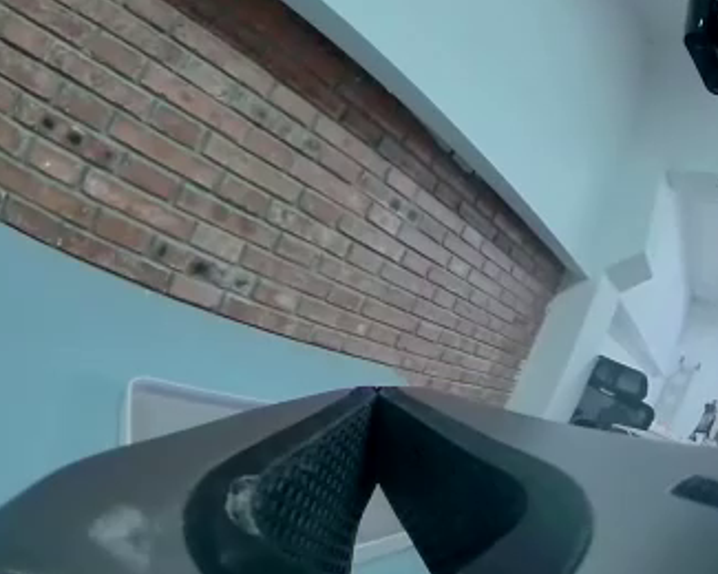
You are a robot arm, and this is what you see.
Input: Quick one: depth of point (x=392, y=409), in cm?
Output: 10.4 centimeters
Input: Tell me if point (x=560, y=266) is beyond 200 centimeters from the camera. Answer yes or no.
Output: no
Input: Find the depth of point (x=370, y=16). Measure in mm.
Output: 553 millimeters
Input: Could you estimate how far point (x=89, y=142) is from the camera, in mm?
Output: 493 millimeters
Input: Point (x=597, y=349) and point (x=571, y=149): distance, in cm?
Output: 115.3 centimeters
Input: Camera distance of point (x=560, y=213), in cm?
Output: 114.1 centimeters
